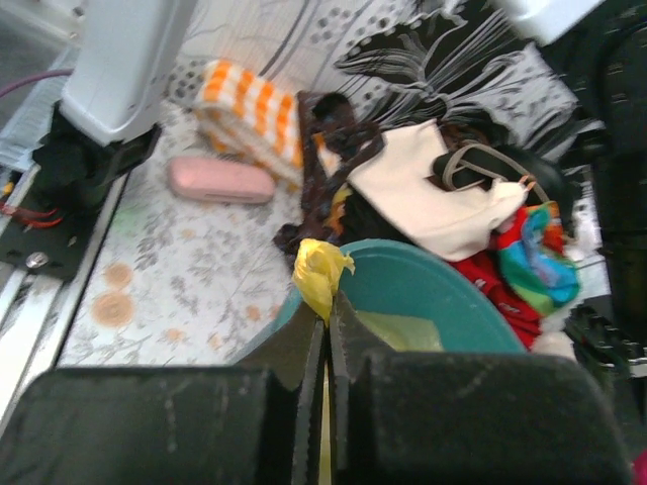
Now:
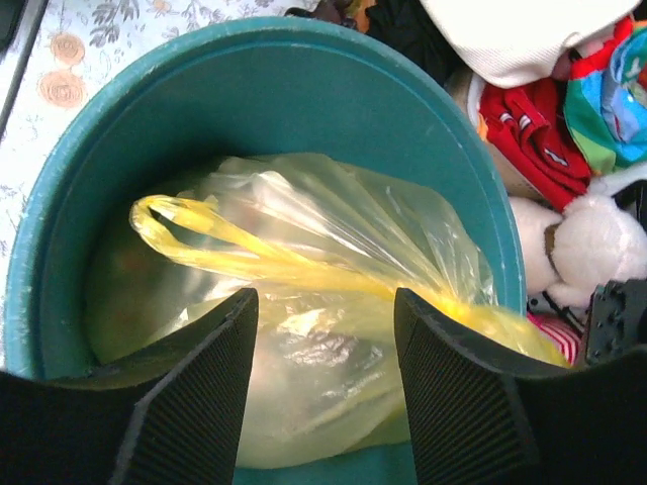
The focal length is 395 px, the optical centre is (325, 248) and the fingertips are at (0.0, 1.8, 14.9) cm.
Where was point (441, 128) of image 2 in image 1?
[457, 297]
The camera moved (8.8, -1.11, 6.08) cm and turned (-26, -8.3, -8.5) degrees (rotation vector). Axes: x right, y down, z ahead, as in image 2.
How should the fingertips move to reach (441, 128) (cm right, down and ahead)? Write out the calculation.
In image 1: (457, 297)
Lens distortion: small
Without the rotation = (457, 297) rotated by (26, 8.3, 8.5) degrees = (536, 137)
Disparity in x = 536 - 441 = 95 px
Pixels from centre = 536 - 325 = 211 px
Depth = (focal length * move right - pixels from centre * move ahead) / disparity = (395 * 8.8 - 211 * 6.08) / 95 = (3476 - 1282.88) / 95 = 2193.12 / 95 = 23.1 cm
Right of the camera = (x - centre x) * depth / focal length = (441 - 325) * 23.1 / 395 = 6.8 cm
Down from the camera = (y - centre y) * depth / focal length = (128 - 248) * 23.1 / 395 = -7.0 cm
Offset = (right, down, depth) - fingertips = (6.8, -7.0, 23.1) - (0.0, 1.8, 14.9) = (6.8, -8.8, 8.2) cm
Between the fingers? no
